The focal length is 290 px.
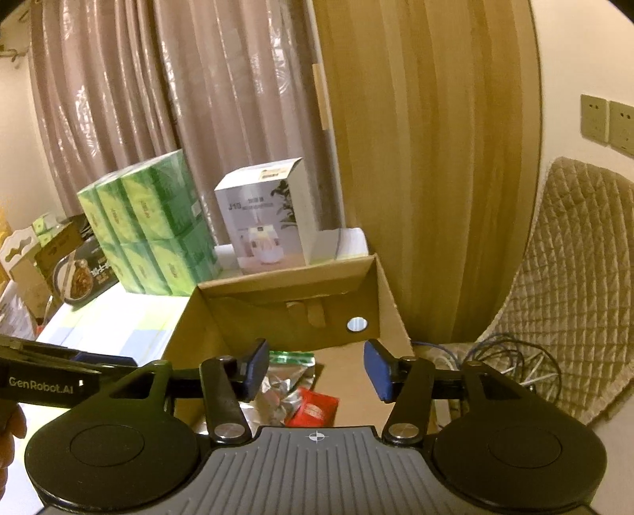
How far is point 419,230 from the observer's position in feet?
2.165

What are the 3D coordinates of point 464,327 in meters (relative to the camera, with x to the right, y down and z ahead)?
(0.473, 0.170, 0.843)

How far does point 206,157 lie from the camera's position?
53.92 inches

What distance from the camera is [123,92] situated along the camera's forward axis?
3.619 feet

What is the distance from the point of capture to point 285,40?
3.330 feet

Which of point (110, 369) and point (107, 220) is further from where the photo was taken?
point (107, 220)

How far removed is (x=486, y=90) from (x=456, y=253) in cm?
40.7

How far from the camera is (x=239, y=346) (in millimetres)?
386

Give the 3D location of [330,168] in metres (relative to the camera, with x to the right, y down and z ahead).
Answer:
(0.076, -0.514, 1.385)

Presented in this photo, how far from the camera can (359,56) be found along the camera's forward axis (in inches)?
17.73

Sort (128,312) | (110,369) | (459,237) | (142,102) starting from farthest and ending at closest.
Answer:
1. (142,102)
2. (459,237)
3. (128,312)
4. (110,369)

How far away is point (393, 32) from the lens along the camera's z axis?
1.360ft

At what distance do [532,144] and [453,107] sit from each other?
23.3 cm

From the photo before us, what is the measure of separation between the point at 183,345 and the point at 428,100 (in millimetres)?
597

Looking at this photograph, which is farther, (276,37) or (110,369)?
(276,37)

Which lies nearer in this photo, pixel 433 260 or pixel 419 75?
pixel 419 75

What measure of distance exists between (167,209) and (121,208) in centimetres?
10.9

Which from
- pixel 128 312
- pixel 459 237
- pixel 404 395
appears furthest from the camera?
pixel 459 237

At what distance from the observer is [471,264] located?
0.710 metres

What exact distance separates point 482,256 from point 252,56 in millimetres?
1270

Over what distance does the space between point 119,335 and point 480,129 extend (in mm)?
855

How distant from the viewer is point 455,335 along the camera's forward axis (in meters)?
0.859

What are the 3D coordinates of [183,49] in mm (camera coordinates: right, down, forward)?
(-650, -1107, 1045)
